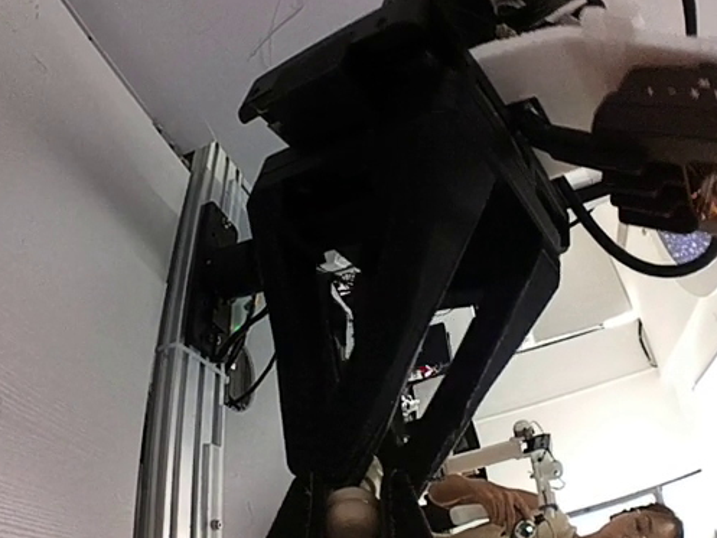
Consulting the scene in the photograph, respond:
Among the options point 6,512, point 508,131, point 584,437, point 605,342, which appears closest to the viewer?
point 508,131

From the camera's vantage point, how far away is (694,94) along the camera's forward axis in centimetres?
7.9

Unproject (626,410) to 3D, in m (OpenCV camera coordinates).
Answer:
(2.152, 1.156, 3.440)

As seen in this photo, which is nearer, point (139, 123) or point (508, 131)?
point (508, 131)

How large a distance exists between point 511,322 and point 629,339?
4356 millimetres

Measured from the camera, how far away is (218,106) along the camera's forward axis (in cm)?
57.5

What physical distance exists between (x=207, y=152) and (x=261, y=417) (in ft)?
1.162

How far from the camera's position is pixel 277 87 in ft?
0.401

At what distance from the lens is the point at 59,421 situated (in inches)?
12.06

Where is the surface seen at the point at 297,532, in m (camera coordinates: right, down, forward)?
(-0.010, 0.043, 0.072)

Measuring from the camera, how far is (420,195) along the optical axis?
9.7cm

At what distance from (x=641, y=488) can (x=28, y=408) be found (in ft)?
12.968

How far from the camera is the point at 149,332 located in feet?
1.459

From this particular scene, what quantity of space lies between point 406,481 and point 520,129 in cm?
9.3

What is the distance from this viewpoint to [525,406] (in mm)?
3771

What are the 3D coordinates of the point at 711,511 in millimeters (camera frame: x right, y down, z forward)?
(2633, 1843, 2708)

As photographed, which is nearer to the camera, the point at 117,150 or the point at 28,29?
the point at 28,29

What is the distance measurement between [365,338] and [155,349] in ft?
1.342

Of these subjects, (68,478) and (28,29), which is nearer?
(68,478)

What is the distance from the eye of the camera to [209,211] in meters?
0.584

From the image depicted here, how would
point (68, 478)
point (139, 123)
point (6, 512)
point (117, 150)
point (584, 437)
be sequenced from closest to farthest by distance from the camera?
1. point (6, 512)
2. point (68, 478)
3. point (117, 150)
4. point (139, 123)
5. point (584, 437)

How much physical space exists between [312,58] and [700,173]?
9.6 centimetres

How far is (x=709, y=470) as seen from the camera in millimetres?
2811
